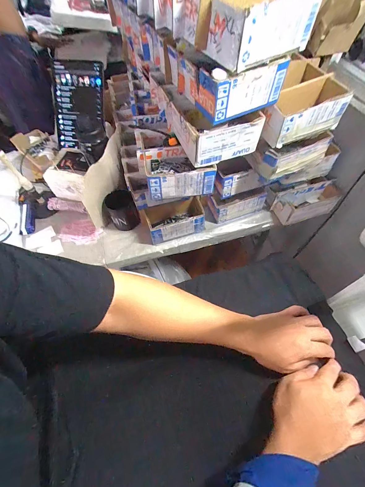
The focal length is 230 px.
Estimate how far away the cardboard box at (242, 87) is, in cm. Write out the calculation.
Endpoints: (198, 95), (282, 84)
Actual size ≈ 15.9 cm
Size in pixels = √((282 - 198)² + (95 - 84)²) = 85 px
Distance = focal length × actual size / size in pixels = 230 × 15.9 / 85 = 43.0 cm
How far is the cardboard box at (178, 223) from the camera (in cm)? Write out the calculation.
Endpoints: (148, 227), (204, 211)
Actual size ≈ 16.7 cm
Size in pixels = √((204 - 148)² + (227 - 211)²) = 58 px
Distance = focal length × actual size / size in pixels = 230 × 16.7 / 58 = 66.2 cm
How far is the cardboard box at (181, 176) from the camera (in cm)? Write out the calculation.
Endpoints: (138, 168), (216, 168)
Actual size ≈ 17.9 cm
Size in pixels = 216 - 138 = 78 px
Distance = focal length × actual size / size in pixels = 230 × 17.9 / 78 = 52.8 cm
